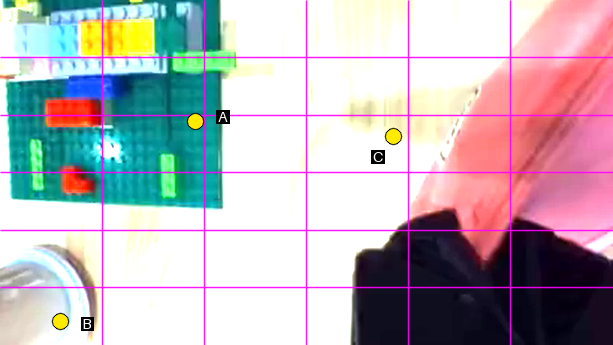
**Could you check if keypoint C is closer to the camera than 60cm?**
yes

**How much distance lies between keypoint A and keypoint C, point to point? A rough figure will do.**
about 12cm

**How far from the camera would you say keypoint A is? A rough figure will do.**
about 32cm

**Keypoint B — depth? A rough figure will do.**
about 34cm

